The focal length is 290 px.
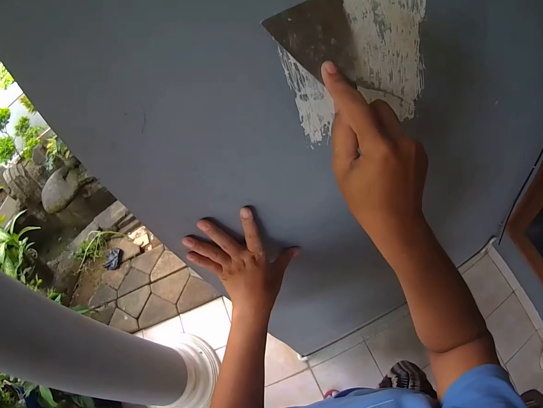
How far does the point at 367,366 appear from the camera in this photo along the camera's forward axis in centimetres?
118.1

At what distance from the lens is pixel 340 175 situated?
0.235 m

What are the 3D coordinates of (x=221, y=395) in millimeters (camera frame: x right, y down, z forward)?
(-68, 281, 347)

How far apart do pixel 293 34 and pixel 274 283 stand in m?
0.315

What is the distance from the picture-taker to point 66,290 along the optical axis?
5.707ft

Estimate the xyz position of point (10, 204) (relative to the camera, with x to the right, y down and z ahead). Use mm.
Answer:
(-2911, 0, 2208)

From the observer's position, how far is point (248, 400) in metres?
0.346

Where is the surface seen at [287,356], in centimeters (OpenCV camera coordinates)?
(9.2, 75.8, 128.7)

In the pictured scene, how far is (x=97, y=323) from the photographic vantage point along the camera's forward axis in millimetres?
847

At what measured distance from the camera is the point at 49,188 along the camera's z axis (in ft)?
8.176

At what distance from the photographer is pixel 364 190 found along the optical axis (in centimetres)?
21.4

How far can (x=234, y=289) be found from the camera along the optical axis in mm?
380

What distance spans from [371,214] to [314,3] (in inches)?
7.13

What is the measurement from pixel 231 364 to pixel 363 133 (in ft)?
1.138

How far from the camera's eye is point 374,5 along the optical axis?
20.9 centimetres

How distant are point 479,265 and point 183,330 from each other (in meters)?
1.729
